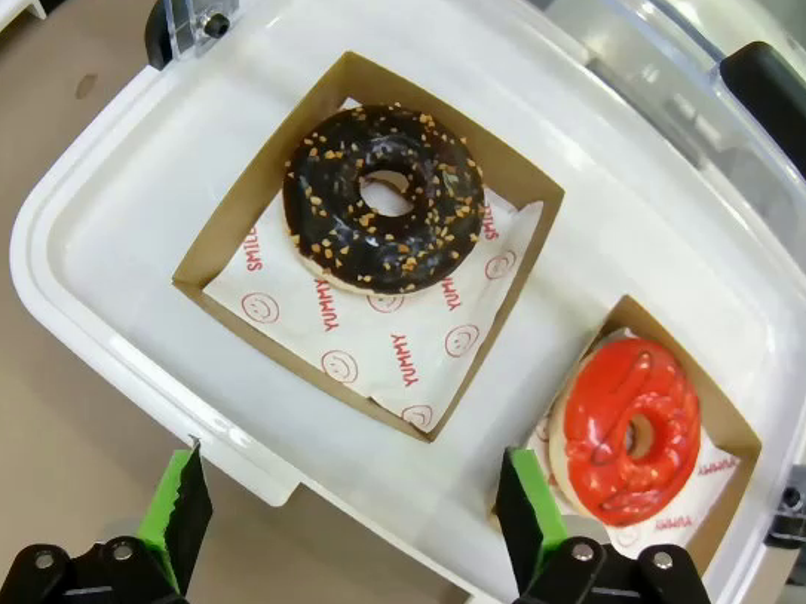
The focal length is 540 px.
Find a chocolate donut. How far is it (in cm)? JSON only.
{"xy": [365, 250], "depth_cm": 22.0}
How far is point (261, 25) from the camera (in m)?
0.26
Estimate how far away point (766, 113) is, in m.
0.08
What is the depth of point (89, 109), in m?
0.26
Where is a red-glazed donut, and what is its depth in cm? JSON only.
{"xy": [627, 419], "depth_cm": 22.3}
